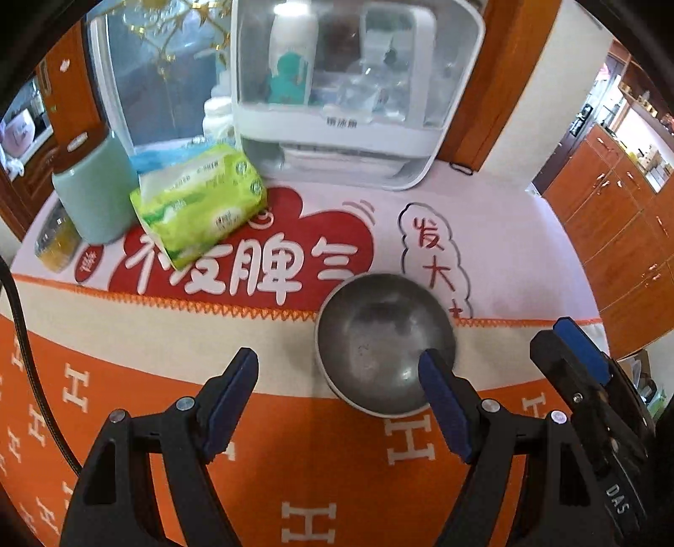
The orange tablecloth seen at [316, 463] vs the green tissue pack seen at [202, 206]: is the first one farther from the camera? no
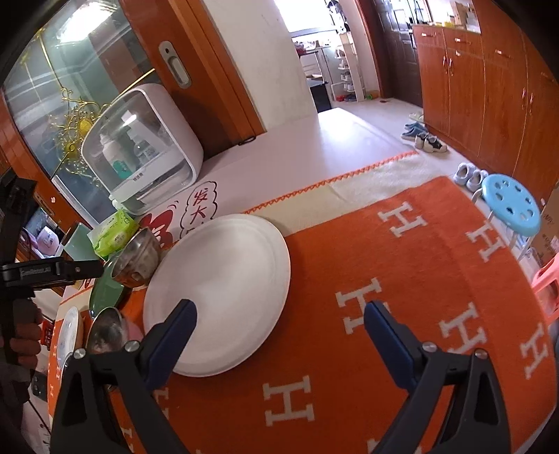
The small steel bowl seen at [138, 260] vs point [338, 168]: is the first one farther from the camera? no
